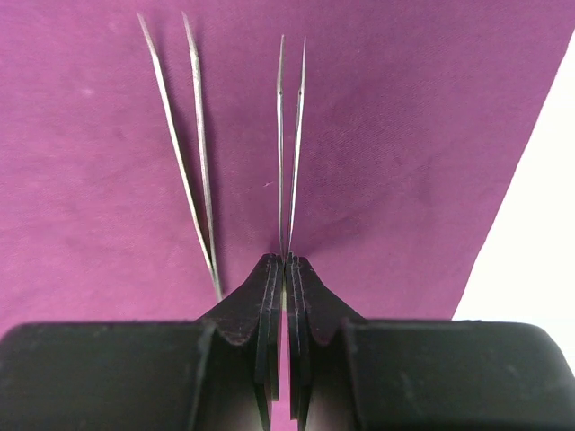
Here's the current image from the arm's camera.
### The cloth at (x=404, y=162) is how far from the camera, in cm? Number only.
13.4

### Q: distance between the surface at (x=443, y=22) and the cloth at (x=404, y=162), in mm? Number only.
47

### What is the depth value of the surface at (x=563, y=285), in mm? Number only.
202

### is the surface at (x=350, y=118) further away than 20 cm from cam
no

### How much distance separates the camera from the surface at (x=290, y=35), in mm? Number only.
102

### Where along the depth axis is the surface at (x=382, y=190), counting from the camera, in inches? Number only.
5.5

